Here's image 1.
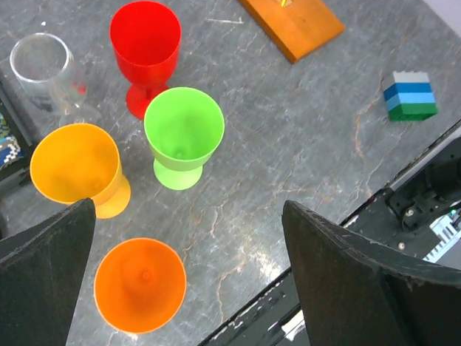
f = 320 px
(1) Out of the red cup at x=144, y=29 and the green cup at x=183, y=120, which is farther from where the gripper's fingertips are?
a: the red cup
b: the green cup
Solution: a
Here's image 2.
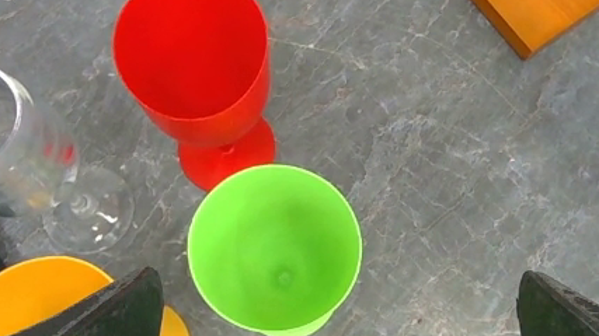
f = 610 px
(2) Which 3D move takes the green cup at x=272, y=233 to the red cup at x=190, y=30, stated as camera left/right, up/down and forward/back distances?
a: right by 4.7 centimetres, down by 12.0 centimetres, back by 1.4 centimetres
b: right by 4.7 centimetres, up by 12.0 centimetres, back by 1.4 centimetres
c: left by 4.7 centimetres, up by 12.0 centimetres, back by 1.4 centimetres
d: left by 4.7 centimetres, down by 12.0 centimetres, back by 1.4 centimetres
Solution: c
